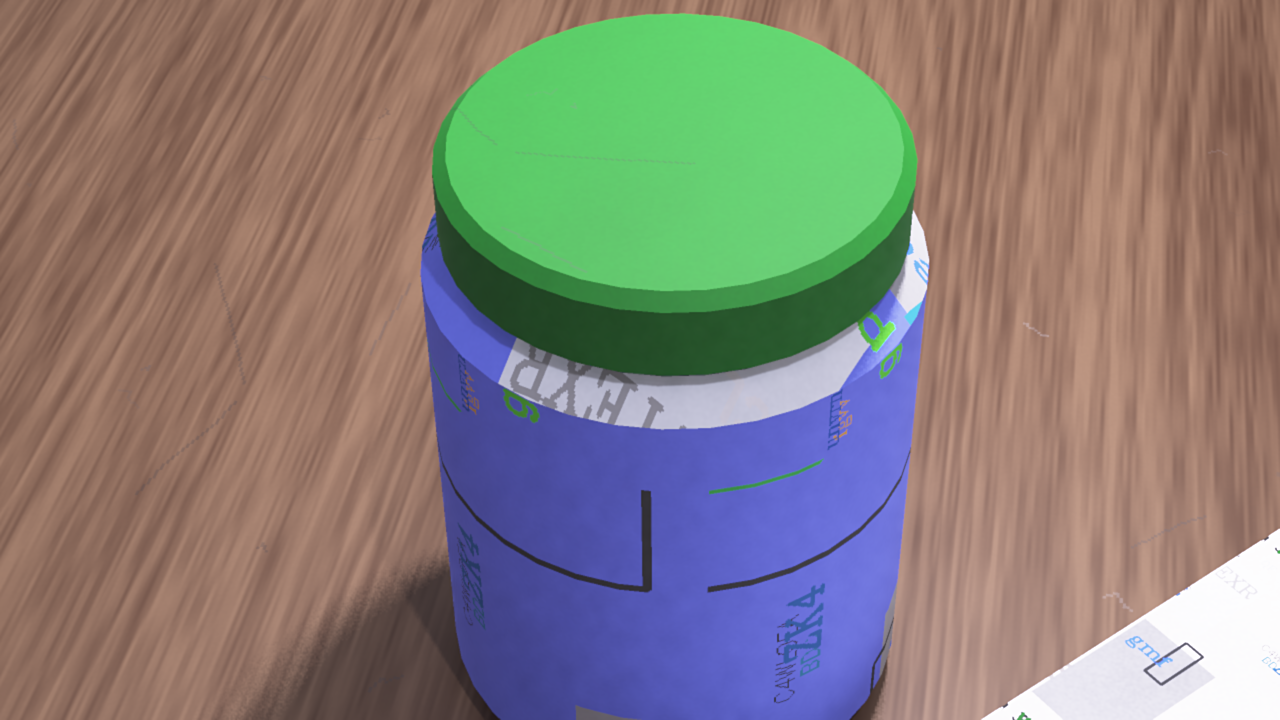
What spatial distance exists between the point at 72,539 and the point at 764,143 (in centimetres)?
16.0

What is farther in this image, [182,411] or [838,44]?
[838,44]

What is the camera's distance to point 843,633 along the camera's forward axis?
34.2 cm

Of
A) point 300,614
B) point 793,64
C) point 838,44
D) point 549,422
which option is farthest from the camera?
point 838,44

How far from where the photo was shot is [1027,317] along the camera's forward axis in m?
0.441

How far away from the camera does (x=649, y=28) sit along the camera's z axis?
33.3cm

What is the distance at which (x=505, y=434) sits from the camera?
311mm

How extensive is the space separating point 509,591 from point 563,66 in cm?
7.8

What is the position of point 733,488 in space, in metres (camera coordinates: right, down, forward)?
(0.013, 0.018, 0.307)

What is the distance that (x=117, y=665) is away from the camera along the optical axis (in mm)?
378

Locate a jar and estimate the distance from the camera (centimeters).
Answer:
(674, 372), 29.5 centimeters

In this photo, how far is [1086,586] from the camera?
0.389m

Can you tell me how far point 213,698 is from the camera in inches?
14.66

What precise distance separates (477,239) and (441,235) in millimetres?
13

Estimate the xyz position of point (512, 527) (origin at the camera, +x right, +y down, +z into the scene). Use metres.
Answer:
(-0.018, 0.024, 0.324)

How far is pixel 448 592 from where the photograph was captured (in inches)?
15.32

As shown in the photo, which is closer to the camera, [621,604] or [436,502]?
[621,604]
